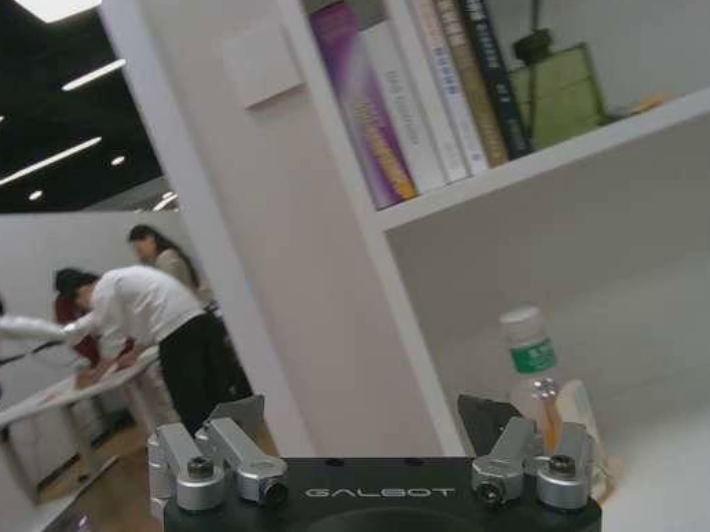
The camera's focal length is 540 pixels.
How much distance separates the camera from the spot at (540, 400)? Somewhere near 20.5 in.
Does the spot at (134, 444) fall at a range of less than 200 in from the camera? Yes
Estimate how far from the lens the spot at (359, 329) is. Roughly 29.9 in.
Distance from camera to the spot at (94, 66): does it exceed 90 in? Yes
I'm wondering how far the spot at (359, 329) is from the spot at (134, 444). Just about 160.9 in.
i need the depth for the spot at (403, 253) Around 28.8 in.
